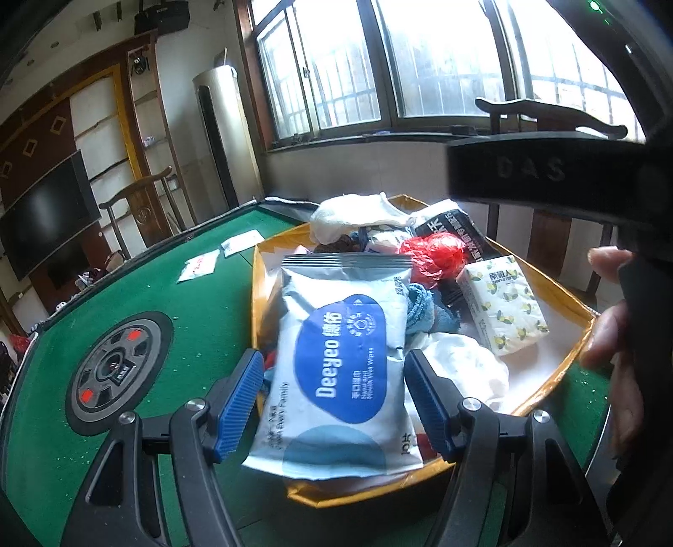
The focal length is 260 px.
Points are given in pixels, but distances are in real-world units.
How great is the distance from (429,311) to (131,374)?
0.327 metres

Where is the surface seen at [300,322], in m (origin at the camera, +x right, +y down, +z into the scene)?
(-0.018, 0.020, 0.142)

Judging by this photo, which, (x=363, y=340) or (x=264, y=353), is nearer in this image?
(x=363, y=340)

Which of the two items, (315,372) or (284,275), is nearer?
(315,372)

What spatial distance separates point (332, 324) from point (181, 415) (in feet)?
0.303

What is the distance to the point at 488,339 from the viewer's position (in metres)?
0.157

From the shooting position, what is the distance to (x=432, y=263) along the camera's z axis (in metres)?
0.184

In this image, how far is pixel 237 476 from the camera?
13.6 centimetres

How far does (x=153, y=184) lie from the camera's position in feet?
5.649

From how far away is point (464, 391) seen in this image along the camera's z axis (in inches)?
4.87

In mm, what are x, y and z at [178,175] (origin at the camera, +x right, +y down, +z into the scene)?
(-1341, -953, 1804)

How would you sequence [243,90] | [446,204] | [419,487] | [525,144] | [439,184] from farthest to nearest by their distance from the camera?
[243,90]
[439,184]
[446,204]
[419,487]
[525,144]

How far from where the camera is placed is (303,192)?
181.8cm

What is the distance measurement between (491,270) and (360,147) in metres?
1.184

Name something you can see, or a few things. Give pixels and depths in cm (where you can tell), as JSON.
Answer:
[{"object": "yellow-edged box", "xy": [580, 311]}, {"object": "green game table", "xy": [147, 273], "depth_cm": 48.9}, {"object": "blue cloth", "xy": [420, 307], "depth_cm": 16.2}, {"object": "red plastic bag", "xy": [433, 256], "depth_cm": 18.9}, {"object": "lemon-print tissue pack", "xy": [500, 307], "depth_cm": 15.9}, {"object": "black pack", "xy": [454, 231]}]

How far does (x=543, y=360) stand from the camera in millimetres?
148

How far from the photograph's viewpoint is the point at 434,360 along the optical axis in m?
0.150

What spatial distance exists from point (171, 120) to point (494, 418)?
2.554m
